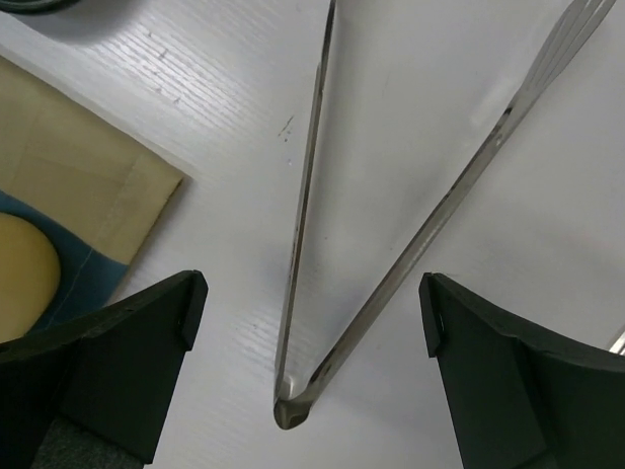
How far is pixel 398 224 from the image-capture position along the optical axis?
21.8 cm

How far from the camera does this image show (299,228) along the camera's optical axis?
216mm

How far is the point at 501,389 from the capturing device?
3.35 inches

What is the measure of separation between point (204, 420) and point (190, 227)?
0.118m

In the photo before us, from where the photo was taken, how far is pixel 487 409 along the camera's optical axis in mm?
93

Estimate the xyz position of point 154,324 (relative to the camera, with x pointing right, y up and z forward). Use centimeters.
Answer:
(-4.6, -2.6, 11.7)

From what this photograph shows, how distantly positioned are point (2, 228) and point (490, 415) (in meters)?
0.210

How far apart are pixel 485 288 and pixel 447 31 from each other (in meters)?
0.141

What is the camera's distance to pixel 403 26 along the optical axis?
19.7cm

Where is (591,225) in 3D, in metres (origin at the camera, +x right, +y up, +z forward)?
(0.159, 0.005, 0.220)

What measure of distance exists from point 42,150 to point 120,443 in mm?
159

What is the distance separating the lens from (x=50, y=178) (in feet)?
0.656

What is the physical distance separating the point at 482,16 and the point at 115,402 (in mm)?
225

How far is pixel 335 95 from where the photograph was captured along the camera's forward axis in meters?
0.203

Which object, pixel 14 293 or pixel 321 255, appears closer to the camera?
pixel 14 293

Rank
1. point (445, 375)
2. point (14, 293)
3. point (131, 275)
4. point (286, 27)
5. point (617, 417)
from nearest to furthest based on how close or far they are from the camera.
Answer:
point (617, 417), point (445, 375), point (14, 293), point (286, 27), point (131, 275)

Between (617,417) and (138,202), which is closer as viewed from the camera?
(617,417)

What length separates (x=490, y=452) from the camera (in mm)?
91

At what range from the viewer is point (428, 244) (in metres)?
0.220

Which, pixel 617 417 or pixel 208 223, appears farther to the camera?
pixel 208 223

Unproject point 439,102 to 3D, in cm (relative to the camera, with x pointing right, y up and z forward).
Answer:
(6.6, 6.9, 20.5)

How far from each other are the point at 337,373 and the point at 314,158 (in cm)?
12.6

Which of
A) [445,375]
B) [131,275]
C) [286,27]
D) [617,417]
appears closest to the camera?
[617,417]
